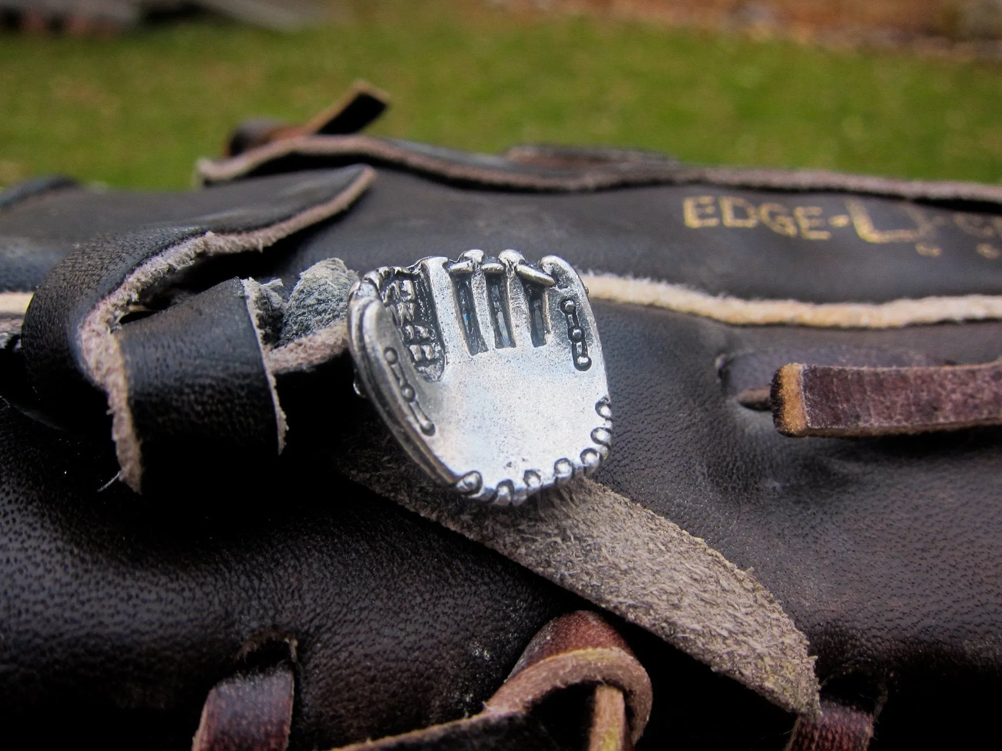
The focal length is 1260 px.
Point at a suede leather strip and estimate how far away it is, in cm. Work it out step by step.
Pixel: (627, 572)
Edges: (355, 455), (811, 660)
Size in pixels = √((811 − 355)² + (660 − 455)²) = 500 px
Real size ≈ 3.0 cm
Distance = focal length × real size / size in pixels = 1260 × 3.0 / 500 = 7.6 cm
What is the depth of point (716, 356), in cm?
9.2
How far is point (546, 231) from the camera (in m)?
0.10
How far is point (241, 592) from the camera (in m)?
0.07
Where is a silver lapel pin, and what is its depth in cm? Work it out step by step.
Pixel: (485, 370)
Edges: (367, 275), (599, 463)
Size in pixels = √((599 − 367)² + (463 − 275)²) = 299 px
Real size ≈ 1.8 cm
Distance = focal length × real size / size in pixels = 1260 × 1.8 / 299 = 7.6 cm
